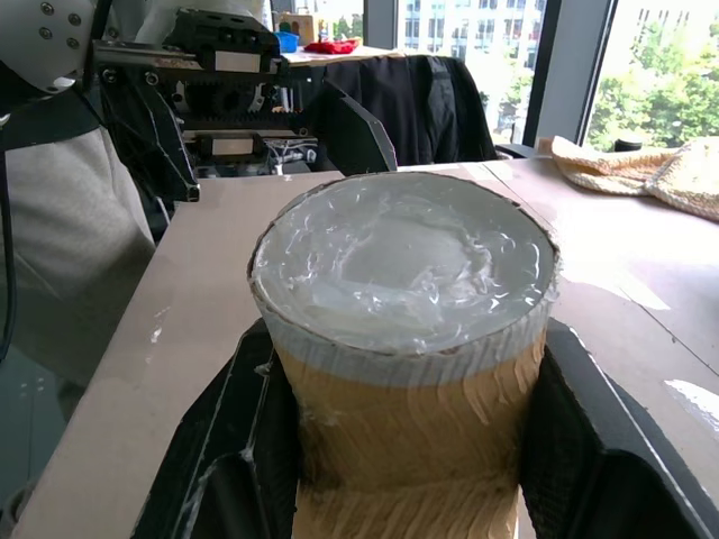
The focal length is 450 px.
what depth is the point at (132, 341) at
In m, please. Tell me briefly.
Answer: Estimated at 0.311 metres.
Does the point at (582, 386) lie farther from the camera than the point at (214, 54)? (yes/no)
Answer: no
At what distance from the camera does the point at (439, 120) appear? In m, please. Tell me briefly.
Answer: The camera is 0.962 metres from the point at (439, 120).
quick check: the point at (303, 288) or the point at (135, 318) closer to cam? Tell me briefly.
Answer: That would be the point at (303, 288).
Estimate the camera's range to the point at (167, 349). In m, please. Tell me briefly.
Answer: The point at (167, 349) sits about 0.304 metres away.
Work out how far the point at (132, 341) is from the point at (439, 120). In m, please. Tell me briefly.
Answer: Estimated: 0.826 metres.
